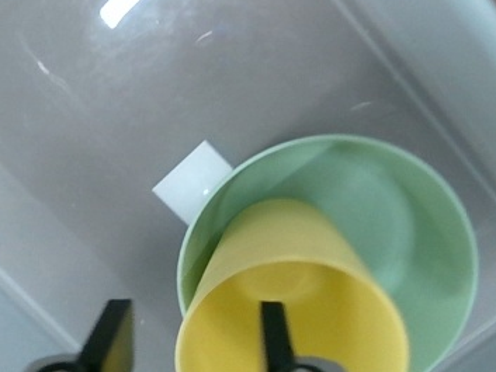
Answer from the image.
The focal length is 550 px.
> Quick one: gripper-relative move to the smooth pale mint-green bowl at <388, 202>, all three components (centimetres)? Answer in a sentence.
Go 8.4 centimeters to the right, 1.9 centimeters up and 8.9 centimeters forward.
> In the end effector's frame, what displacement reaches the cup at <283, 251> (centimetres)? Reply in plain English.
Looks like 2.8 centimeters to the right, 1.9 centimeters up and 1.8 centimeters forward.
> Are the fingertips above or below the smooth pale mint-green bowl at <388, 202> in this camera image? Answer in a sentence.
In the camera image, the fingertips are below the smooth pale mint-green bowl at <388, 202>.
